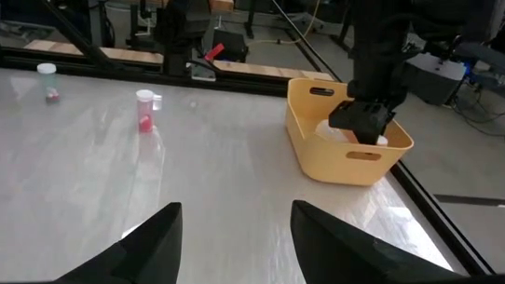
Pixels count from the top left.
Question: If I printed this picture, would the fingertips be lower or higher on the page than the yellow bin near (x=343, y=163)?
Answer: lower

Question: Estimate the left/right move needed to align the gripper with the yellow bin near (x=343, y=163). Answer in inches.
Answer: 6.3 inches right

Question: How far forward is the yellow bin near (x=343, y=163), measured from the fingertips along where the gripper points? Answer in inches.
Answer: ~11.1 inches

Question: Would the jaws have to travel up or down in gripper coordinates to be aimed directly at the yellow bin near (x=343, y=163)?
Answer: down

